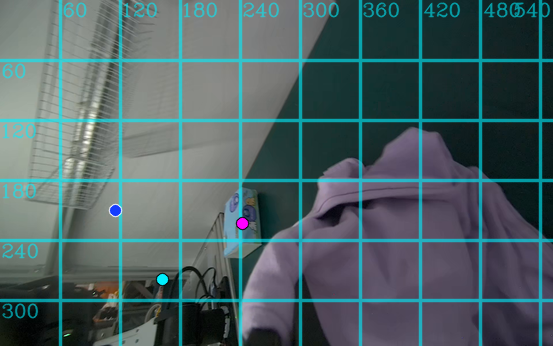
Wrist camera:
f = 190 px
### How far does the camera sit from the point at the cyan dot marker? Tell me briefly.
28.5 inches from the camera.

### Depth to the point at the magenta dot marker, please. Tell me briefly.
I'd say 17.8 inches.

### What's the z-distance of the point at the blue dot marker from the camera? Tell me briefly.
Around 22.2 inches.

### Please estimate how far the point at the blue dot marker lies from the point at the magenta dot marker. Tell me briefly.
I'd say 15.9 inches.

